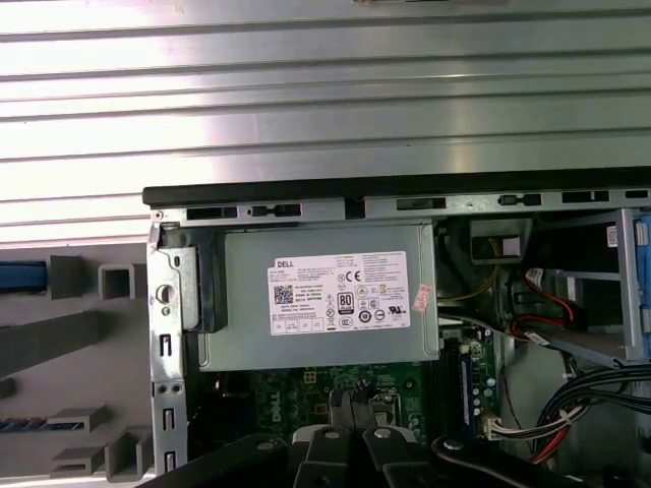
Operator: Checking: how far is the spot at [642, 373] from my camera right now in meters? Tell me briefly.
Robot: It's about 0.277 m away.
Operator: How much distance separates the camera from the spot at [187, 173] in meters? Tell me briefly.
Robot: The depth is 0.379 m.
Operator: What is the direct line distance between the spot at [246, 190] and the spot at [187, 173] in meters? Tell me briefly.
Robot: Looks like 0.195 m.
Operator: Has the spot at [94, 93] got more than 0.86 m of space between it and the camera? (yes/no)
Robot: No
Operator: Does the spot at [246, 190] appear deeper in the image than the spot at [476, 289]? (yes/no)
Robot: No
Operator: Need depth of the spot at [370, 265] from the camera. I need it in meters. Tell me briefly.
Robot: Somewhere near 0.222 m.
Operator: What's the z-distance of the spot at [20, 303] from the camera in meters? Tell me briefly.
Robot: It's roughly 0.363 m from the lens.
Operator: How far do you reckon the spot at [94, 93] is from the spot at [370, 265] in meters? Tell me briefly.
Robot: Best guess: 0.331 m.
